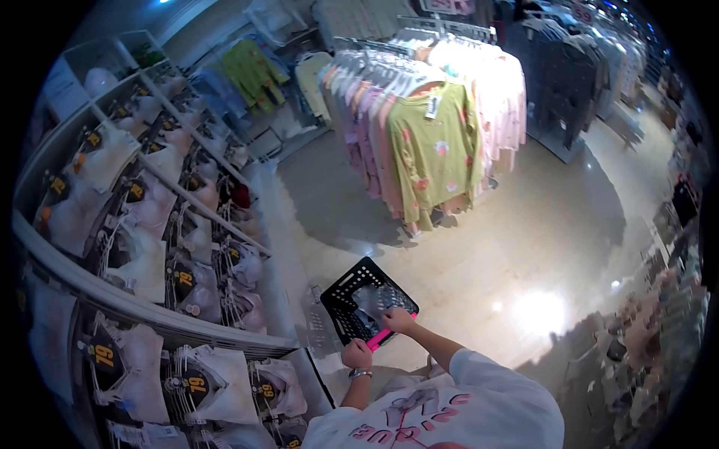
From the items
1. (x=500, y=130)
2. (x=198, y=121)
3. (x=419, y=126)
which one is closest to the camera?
(x=419, y=126)

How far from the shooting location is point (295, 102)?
2117mm

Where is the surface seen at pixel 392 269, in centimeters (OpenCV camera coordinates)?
(20.4, 27.3, 167.1)

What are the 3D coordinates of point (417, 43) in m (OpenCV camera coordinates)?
(0.294, -1.043, 0.924)

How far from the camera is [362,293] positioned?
1358 mm

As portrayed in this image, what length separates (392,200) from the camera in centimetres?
125.9

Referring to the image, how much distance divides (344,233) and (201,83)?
6.417 ft

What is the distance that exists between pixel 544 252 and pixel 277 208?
224.6cm

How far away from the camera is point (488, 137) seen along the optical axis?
3.212 ft

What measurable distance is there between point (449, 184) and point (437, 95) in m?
0.486

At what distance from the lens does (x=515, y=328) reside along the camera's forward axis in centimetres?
120.5

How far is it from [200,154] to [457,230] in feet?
6.234

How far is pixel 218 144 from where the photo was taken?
55.59 inches

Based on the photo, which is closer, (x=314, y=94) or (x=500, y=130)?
(x=500, y=130)

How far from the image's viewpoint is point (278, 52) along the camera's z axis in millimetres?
1638

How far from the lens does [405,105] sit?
711 mm

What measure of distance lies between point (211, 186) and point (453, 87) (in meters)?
1.318

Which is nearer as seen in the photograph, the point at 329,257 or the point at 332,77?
the point at 332,77

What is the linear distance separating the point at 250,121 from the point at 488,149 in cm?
226.0

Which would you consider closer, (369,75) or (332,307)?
(369,75)

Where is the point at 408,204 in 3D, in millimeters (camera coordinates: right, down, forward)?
(206, -129, 1057)

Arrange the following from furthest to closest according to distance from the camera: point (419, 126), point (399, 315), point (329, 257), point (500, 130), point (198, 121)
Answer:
point (329, 257), point (198, 121), point (500, 130), point (419, 126), point (399, 315)

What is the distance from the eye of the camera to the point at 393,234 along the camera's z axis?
1754mm
